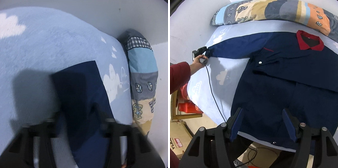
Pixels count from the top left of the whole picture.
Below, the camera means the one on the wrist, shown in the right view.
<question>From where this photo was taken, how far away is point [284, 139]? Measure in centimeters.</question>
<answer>roughly 25.2 cm</answer>
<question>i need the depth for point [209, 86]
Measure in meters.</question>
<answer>roughly 0.463 m</answer>
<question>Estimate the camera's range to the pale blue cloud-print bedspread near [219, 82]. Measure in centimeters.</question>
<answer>roughly 43.6 cm</answer>
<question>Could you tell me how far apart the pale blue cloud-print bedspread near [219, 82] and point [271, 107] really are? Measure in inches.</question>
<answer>roughly 12.6 in</answer>
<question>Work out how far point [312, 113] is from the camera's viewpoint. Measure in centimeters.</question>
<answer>roughly 22.8 cm</answer>
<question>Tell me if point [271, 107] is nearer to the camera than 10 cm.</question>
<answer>no</answer>
